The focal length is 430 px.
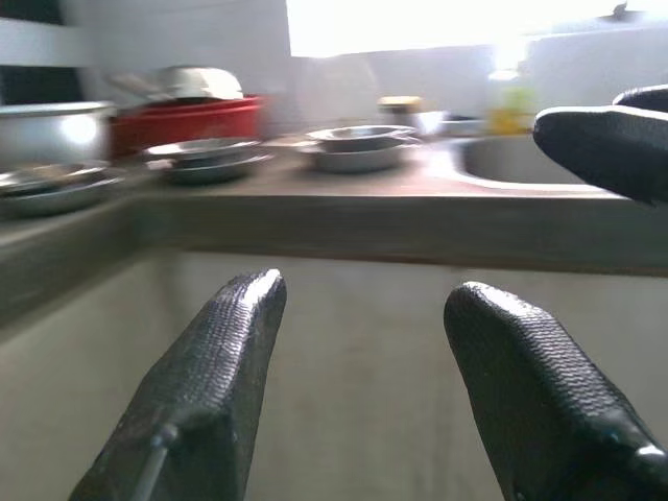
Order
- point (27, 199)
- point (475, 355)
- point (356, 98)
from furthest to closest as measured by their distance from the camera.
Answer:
point (356, 98) → point (27, 199) → point (475, 355)

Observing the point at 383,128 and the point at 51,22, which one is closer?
the point at 383,128

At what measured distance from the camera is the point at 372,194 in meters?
0.50

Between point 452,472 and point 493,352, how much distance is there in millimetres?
704

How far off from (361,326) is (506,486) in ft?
1.76

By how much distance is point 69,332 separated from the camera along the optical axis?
49.3 cm

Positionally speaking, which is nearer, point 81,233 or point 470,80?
point 81,233

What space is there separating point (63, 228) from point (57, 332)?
11.8 centimetres

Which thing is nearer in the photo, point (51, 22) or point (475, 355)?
point (475, 355)

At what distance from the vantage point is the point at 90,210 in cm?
52.5

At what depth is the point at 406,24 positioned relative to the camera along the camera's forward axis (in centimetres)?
99.6

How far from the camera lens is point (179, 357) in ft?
0.21

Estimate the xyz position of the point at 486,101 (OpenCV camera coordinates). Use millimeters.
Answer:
(317, -315, 899)

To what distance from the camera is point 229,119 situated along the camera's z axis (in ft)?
2.82

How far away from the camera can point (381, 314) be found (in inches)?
23.14

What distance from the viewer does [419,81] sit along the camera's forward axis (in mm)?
947

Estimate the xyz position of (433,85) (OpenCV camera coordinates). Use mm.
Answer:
(214, -367, 943)

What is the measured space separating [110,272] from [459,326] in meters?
0.55

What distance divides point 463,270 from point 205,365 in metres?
0.49

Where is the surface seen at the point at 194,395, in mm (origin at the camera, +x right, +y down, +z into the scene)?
(-20, 20, 58)

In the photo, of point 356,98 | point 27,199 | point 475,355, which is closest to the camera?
point 475,355

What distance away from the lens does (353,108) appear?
1006 mm

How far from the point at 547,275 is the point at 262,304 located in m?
0.49
